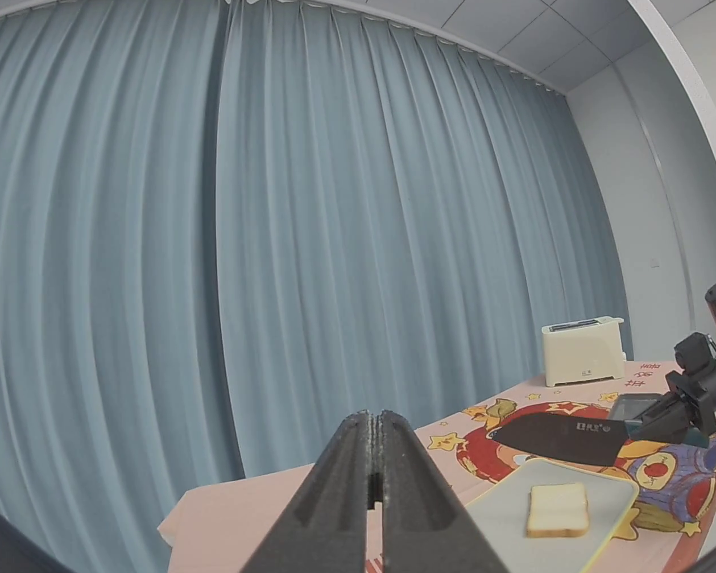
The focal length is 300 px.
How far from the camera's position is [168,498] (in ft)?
2.646

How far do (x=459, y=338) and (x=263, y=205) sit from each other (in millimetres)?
1032

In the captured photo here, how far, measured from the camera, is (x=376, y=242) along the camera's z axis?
123.1 centimetres

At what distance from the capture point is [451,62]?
169.2 cm

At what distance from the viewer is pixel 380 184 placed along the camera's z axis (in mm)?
1299

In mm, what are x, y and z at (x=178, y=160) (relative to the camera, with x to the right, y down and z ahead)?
(-682, -465, 954)

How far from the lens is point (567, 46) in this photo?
1.709 metres

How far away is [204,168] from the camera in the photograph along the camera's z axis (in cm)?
100.5

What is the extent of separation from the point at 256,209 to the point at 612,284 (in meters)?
2.919

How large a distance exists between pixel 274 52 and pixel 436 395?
5.894 feet

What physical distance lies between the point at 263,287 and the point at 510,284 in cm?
129.1

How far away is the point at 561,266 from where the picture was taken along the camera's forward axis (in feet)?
5.955

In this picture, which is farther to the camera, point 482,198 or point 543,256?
point 543,256

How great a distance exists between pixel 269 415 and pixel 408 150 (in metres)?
1.336

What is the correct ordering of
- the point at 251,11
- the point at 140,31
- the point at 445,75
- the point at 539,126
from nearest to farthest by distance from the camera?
1. the point at 140,31
2. the point at 251,11
3. the point at 445,75
4. the point at 539,126

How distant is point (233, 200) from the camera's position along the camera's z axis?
102.3cm

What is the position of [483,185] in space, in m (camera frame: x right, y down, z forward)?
(0.727, -0.576, 1.568)

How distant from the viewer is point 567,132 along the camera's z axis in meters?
2.257

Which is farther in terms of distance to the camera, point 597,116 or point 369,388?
point 597,116

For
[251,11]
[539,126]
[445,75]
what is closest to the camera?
[251,11]

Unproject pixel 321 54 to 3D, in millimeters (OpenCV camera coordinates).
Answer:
(-198, -1211, 1283)

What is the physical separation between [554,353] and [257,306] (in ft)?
3.147

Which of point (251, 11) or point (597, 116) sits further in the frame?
point (597, 116)
